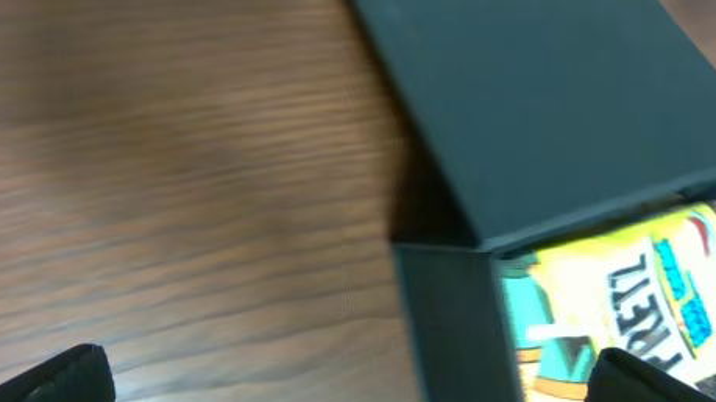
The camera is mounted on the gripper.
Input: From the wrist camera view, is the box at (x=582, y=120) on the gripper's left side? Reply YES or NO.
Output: NO
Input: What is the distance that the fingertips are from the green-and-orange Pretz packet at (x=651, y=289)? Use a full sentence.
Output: Measured from the fingertips, the green-and-orange Pretz packet at (x=651, y=289) is 17.7 centimetres away.
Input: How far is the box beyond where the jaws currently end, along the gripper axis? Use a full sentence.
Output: Looking down the gripper's axis, the fingertips are behind the box by 15.3 centimetres.
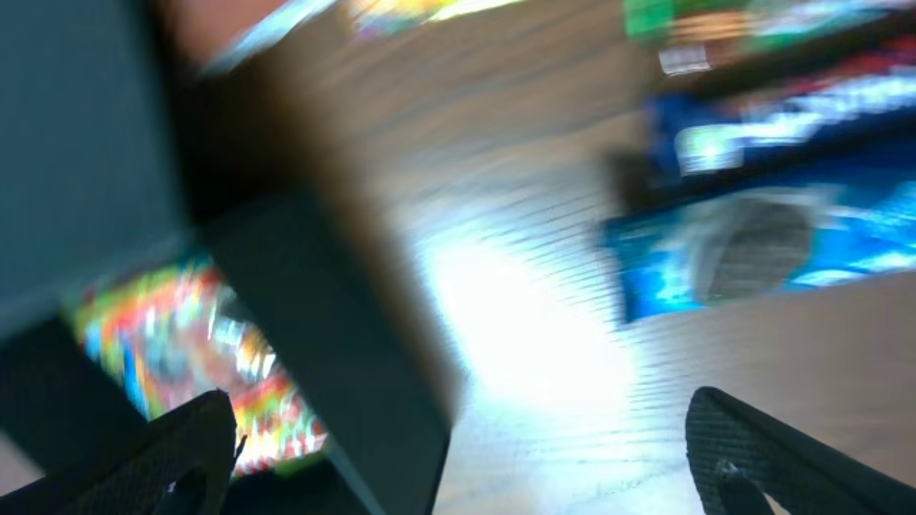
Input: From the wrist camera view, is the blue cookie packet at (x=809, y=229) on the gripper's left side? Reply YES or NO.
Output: NO
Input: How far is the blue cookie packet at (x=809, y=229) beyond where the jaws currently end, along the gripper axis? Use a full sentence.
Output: Looking down the gripper's axis, the fingertips are behind the blue cookie packet at (x=809, y=229) by 7.5 centimetres.
